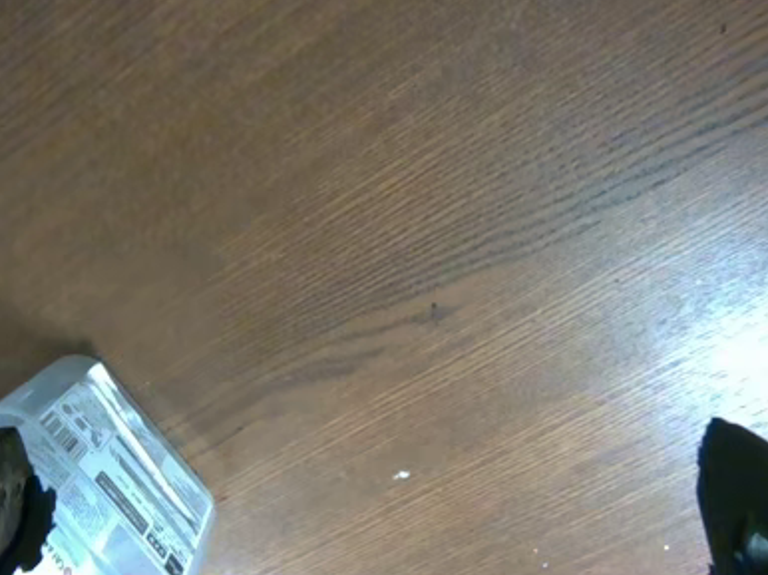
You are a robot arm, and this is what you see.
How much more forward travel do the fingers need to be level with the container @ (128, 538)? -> 10.7 centimeters.
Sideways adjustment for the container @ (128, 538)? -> 8.4 centimeters to the left.
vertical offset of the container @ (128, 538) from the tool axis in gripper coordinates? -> 14.5 centimeters down.
